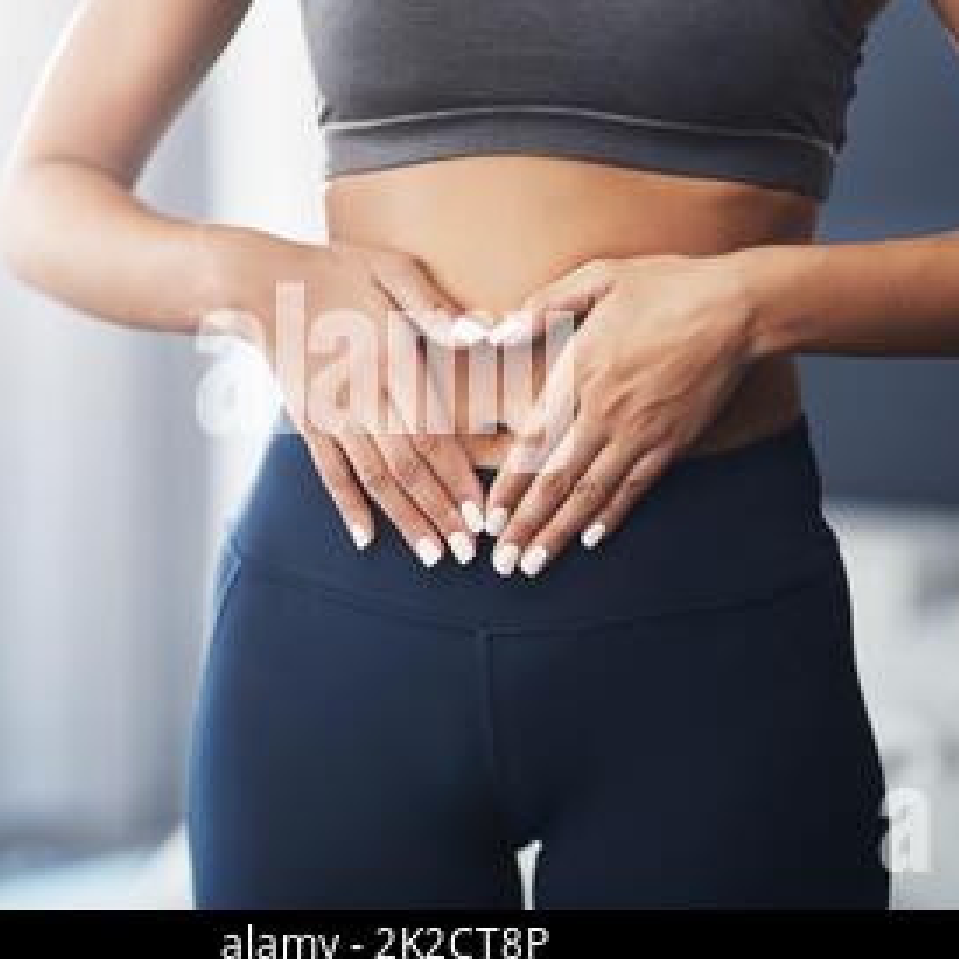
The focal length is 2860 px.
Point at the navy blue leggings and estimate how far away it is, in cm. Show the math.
Position in the image: (540, 708)
Endpoints: (197, 722), (855, 694)
Size in pixels = √((855 - 197)² + (722 - 694)²) = 659 px
True size ≈ 32.9 cm
Depth = focal length × true size / size in pixels = 2860 × 32.9 / 659 = 142.8 cm
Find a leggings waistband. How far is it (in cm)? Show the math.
Position in the image: (621, 579)
Endpoints: (229, 551), (831, 537)
Size in pixels = √((831 - 229)² + (551 - 537)²) = 602 px
True size ≈ 30.0 cm
Depth = focal length × true size / size in pixels = 2860 × 30.0 / 602 = 142.5 cm
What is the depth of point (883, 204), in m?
4.117
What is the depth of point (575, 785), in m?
1.431
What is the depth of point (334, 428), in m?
1.451
